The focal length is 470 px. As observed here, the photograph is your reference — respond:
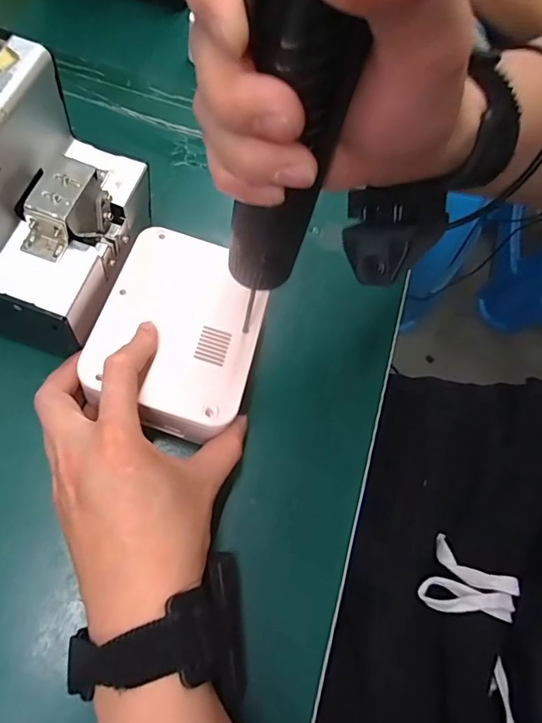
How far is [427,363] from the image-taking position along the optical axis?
1.22m

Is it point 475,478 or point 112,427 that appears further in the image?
point 475,478

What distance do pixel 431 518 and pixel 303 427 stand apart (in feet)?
0.67

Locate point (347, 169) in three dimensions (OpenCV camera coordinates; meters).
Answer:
(0.029, -0.080, 0.197)

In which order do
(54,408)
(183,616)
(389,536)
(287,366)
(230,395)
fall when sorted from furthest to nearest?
1. (389,536)
2. (287,366)
3. (230,395)
4. (54,408)
5. (183,616)

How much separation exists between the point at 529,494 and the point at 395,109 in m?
0.43

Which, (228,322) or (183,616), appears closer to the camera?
(183,616)

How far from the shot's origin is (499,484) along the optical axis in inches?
19.18

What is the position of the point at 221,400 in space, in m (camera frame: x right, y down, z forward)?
(-0.032, 0.022, 0.278)

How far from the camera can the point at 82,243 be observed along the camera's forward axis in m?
0.27

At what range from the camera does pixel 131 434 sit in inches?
9.21

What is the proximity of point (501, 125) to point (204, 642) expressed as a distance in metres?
0.25

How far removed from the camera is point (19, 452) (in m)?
0.29

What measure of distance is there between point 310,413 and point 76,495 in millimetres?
180

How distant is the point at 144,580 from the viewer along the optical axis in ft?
0.70

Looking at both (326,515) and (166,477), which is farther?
(326,515)

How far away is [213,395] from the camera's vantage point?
278 mm

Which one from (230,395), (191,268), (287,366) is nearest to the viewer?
(230,395)

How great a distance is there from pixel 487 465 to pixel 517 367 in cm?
86.4

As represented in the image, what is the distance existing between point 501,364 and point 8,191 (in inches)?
47.83

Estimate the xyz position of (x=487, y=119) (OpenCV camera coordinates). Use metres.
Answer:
(0.083, -0.097, 0.196)

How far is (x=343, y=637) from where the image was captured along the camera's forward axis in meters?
0.42

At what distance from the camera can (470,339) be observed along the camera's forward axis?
1229 millimetres
